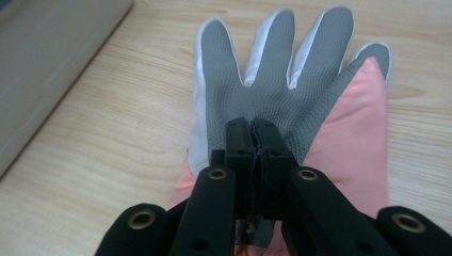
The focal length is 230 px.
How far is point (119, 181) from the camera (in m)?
0.159
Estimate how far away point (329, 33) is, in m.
0.171
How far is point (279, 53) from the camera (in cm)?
17.5
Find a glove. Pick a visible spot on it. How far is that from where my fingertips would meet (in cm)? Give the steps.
Where the fingertips would meet: at (243, 141), depth ≈ 11.2 cm
Glove: at (322, 101), depth ≈ 15.0 cm
Forward = object depth − fingertip depth = 15.0 − 11.2 = 3.8 cm
Right of the fingertips ≈ 5.4 cm
Down from the fingertips ≈ -2.3 cm
Total distance = √(forward² + right² + down²) = √(3.8² + 5.4² + (-2.3)²) = 7.0 cm
